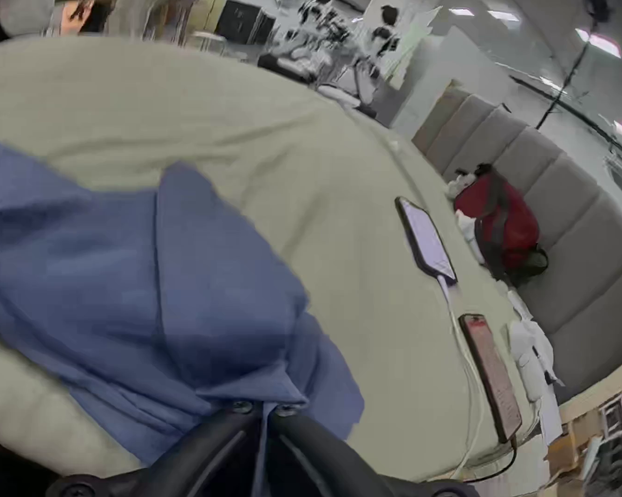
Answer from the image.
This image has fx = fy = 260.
the surface at column 473, row 181 camera distance: 627 millimeters
Euclidean the surface at column 234, row 141–the surface at column 478, row 334: 381 millimeters
distance camera to the surface at column 371, row 108: 2674 millimeters
estimated depth of the surface at column 398, row 375: 179 millimeters
